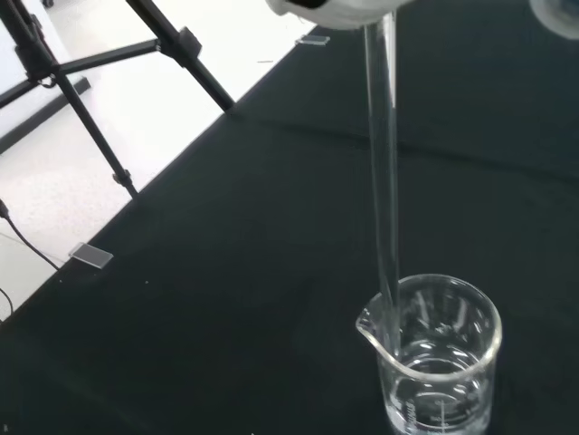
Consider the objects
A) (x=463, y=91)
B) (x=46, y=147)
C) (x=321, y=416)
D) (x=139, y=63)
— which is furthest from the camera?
(x=139, y=63)

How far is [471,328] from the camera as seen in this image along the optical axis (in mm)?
316

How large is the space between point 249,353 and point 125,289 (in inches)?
5.61

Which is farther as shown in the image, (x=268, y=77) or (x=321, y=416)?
(x=268, y=77)

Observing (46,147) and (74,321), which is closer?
(74,321)

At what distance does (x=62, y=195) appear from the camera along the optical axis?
188.3cm

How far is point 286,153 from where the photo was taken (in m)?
0.590

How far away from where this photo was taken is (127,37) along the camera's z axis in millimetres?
2635

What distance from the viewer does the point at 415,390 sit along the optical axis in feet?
0.934

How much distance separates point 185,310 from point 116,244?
12.4 cm

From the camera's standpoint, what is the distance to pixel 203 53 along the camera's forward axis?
2.360 m

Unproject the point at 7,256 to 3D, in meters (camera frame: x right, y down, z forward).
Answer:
(-0.880, 0.119, 1.728)

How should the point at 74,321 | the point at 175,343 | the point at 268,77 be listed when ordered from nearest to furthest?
the point at 175,343, the point at 74,321, the point at 268,77

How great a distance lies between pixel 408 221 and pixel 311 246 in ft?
0.286

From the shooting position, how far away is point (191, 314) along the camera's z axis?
1.494 ft

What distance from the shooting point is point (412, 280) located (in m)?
0.314

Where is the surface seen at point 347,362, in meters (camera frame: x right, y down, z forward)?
(0.040, 0.103, 0.395)

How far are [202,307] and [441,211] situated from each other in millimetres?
222

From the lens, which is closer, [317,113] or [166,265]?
[166,265]

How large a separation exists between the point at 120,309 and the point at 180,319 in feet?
0.194

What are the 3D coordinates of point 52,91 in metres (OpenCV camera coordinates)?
(-0.981, -0.518, 2.282)

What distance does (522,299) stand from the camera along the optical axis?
15.96 inches

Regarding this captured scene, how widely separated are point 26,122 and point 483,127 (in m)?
2.088
